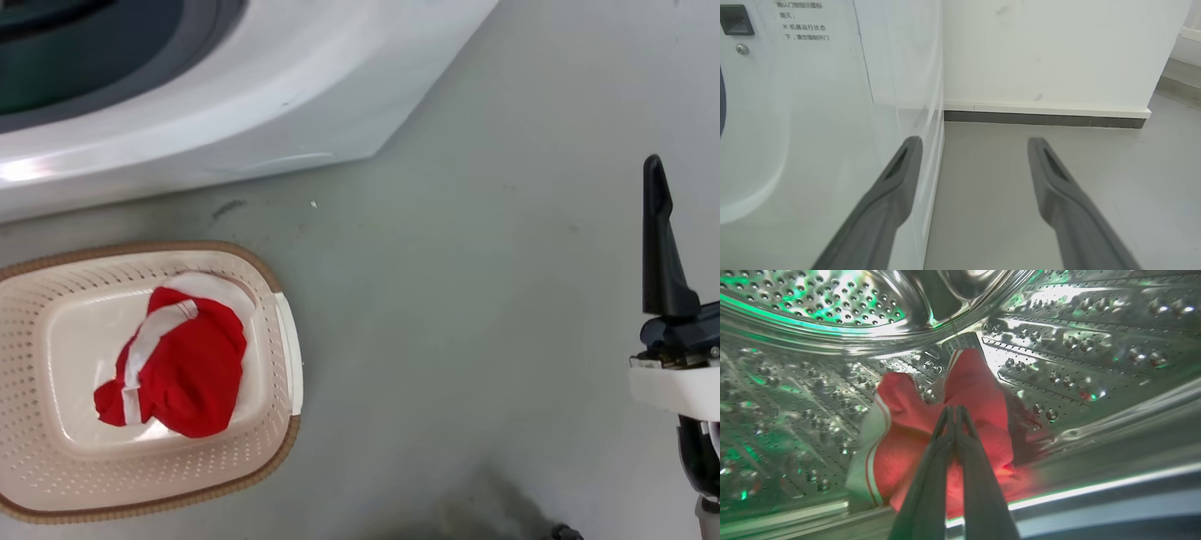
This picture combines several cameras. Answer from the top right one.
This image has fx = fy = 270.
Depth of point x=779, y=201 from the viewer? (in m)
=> 0.30 m
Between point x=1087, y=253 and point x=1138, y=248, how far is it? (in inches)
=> 26 in
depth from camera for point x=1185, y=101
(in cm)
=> 109 cm
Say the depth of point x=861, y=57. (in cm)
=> 19 cm
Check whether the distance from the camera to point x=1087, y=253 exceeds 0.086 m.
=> no
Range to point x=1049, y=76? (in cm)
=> 83 cm
